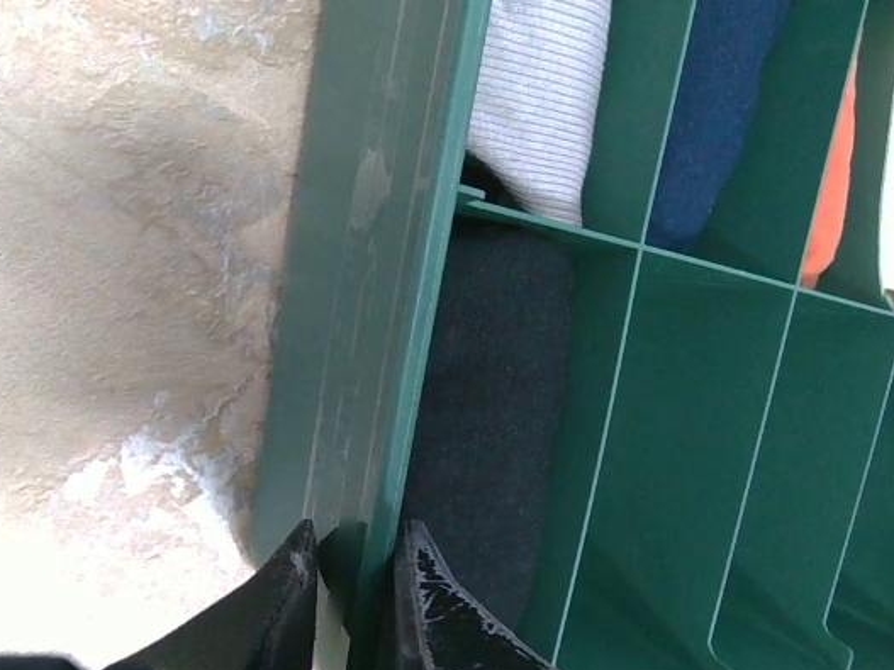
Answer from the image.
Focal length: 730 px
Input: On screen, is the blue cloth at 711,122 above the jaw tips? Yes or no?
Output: yes
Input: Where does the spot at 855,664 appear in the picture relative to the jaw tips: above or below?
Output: below
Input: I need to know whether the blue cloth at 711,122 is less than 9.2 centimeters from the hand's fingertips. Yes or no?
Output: no
